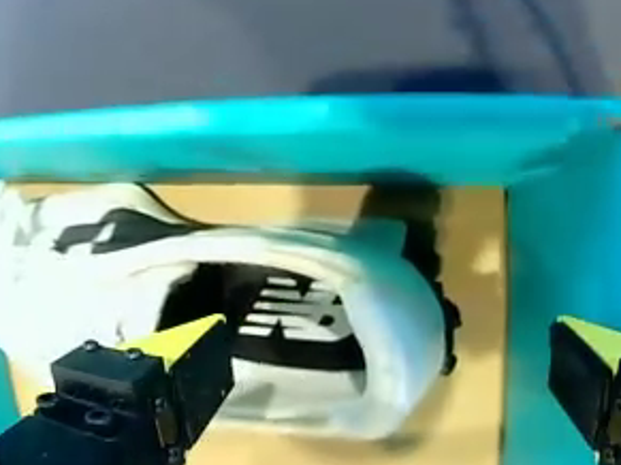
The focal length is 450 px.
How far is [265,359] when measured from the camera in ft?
0.68

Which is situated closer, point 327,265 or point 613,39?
point 327,265

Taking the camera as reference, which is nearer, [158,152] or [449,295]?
[158,152]

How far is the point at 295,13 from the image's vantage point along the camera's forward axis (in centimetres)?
24.5

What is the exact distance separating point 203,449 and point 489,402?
0.18 meters

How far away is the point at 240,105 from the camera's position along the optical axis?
4.26 inches

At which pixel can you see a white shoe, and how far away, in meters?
(250,303), 0.207 meters

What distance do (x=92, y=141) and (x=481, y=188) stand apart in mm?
187

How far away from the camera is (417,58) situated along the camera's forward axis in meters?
0.23

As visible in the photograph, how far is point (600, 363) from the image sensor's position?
0.255 feet

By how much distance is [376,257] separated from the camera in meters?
0.16

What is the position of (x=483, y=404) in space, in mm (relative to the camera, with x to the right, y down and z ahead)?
(92, 101, 231)

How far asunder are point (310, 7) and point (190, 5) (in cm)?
8.1

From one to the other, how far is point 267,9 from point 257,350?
192mm

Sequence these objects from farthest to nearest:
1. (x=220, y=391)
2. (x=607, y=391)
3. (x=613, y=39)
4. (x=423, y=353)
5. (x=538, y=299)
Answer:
(x=613, y=39) → (x=538, y=299) → (x=423, y=353) → (x=220, y=391) → (x=607, y=391)

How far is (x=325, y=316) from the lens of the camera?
203mm

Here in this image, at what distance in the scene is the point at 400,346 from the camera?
5.27 inches

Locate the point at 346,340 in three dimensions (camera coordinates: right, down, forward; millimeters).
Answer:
(15, 50, 203)
